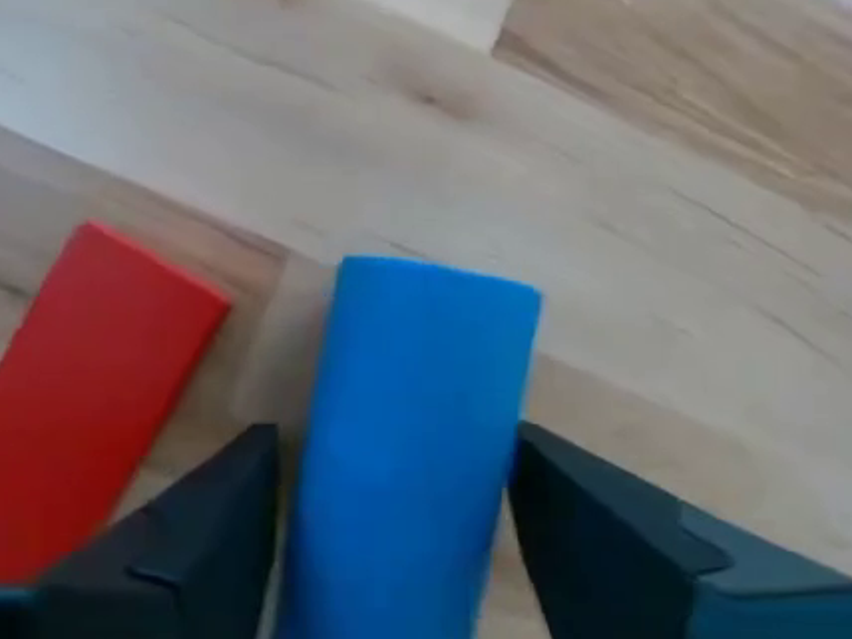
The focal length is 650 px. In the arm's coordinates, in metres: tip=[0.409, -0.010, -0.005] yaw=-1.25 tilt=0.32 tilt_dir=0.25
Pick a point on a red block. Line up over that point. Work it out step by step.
Red block: pixel (112, 337)
Where the gripper would land: (397, 448)
Gap right in the image ≈ -0.044 m
Gap up in the image ≈ 0.020 m
Image right, in the arm's axes = (cos(yaw), sin(yaw)) = (cos(-1.25), sin(-1.25)) = (0.315, -0.949)
Image up, in the arm's axes = (-sin(yaw), cos(yaw)) = (0.949, 0.315)
Move = gap right · image right + gap up · image up = -0.044 · (0.315, -0.949) + 0.020 · (0.949, 0.315) = (0.005, 0.048) m
New position = tip + move = (0.409, -0.010) + (0.005, 0.048) = (0.414, 0.038) m
Distance to move = √(0.005² + 0.048²) = 0.048 m
Lined up before moving (within 0.02 m)? 0.048 ≥ 0.02, so no
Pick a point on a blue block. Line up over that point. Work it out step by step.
Blue block: pixel (430, 327)
Where the gripper would land: (397, 448)
Gap right in the image ≈ 0.002 m
Gap up in the image ≈ 0.022 m
Image right, in the arm's axes = (cos(yaw), sin(yaw)) = (cos(-1.25), sin(-1.25)) = (0.315, -0.949)
Image up, in the arm's axes = (-sin(yaw), cos(yaw)) = (0.949, 0.315)
Move = gap right · image right + gap up · image up = 0.002 · (0.315, -0.949) + 0.022 · (0.949, 0.315) = (0.022, 0.005) m
New position = tip + move = (0.409, -0.010) + (0.022, 0.005) = (0.431, -0.005) m
Distance to move = √(0.022² + 0.005²) = 0.023 m
Lined up before moving (within 0.02 m)? 0.023 ≥ 0.02, so no
